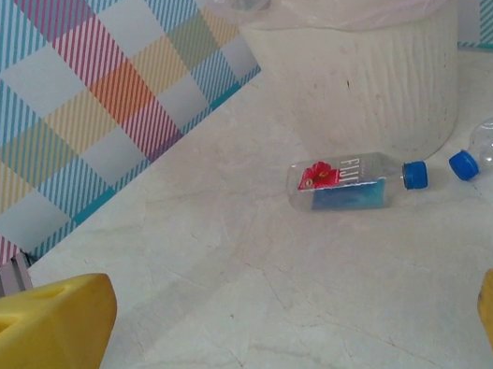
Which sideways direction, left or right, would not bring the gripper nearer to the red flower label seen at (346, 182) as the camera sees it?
left
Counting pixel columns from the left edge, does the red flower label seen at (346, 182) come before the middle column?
no
